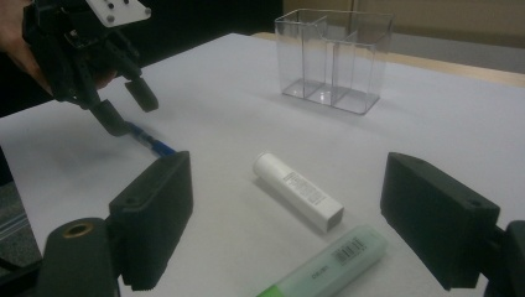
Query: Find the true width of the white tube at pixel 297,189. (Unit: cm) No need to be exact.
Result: Somewhere near 2 centimeters.
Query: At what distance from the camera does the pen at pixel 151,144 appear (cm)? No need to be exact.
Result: Somewhere near 31 centimeters.
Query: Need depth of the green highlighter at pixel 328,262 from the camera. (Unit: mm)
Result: Maybe 172 millimeters.
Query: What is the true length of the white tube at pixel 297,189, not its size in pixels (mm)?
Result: close to 88 millimeters
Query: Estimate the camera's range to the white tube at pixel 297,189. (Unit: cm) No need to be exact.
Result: It's about 22 centimeters away.
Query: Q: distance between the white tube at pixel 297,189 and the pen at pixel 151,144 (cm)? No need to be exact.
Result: Roughly 19 centimeters.
